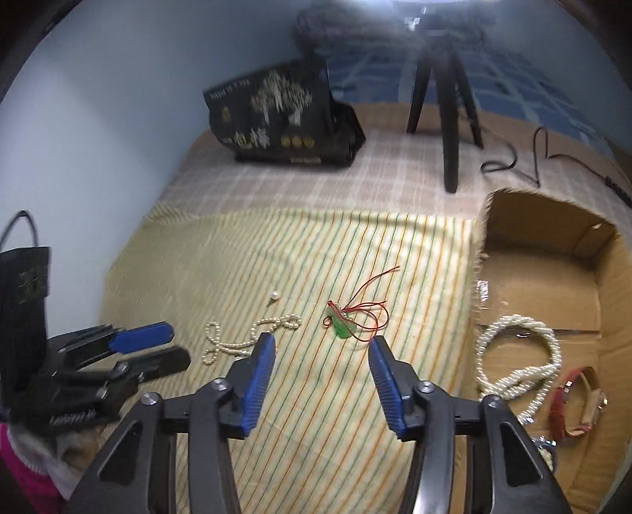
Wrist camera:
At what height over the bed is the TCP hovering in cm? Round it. 7
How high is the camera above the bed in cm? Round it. 19
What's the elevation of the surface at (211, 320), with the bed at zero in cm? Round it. 0
